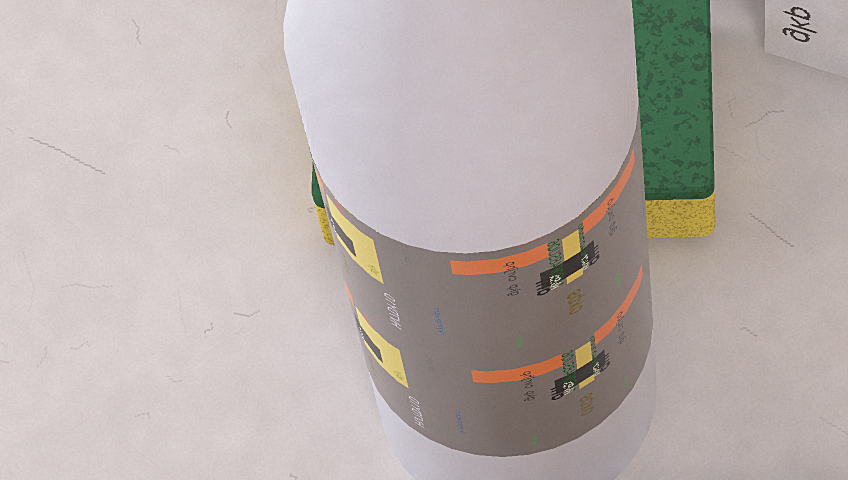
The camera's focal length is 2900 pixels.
Compare the depth of the surface at <7, 6> and the surface at <609, 410>. Which is farther?
[a] the surface at <609, 410>
[b] the surface at <7, 6>
[b]
Tell me the distance between the camera and the surface at <472, 390>.
[a] 70.3 cm
[b] 49.4 cm
[a]
As seen in the photo, which lies farther from the camera: the surface at <515, 284> or the surface at <62, 267>?
[a] the surface at <515, 284>
[b] the surface at <62, 267>
[b]
What is the true 3D distance from the surface at <472, 390> to the surface at <7, 6>?
[a] 13.3 cm
[b] 23.8 cm
[b]
Which has the larger distance to the camera, the surface at <218, 475> or the surface at <409, 259>?
[a] the surface at <409, 259>
[b] the surface at <218, 475>
[b]
